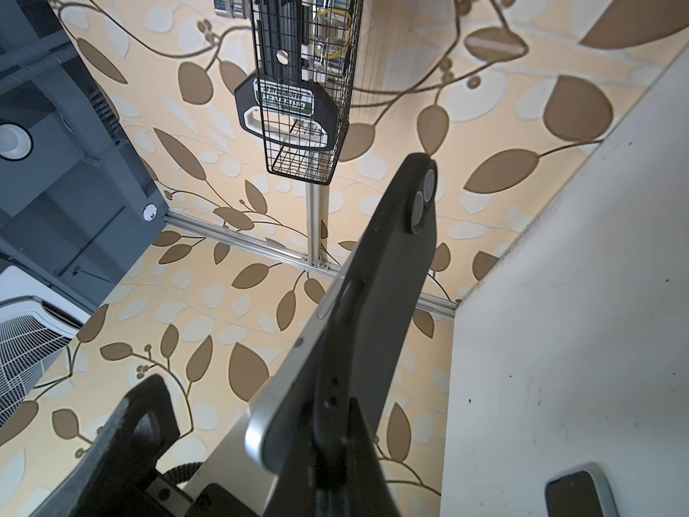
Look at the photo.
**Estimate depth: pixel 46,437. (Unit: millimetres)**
622 millimetres

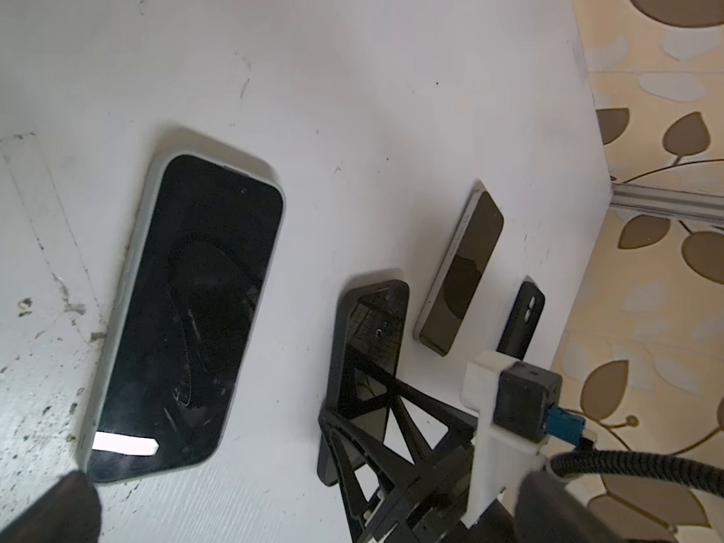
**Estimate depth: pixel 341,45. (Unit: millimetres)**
245 millimetres

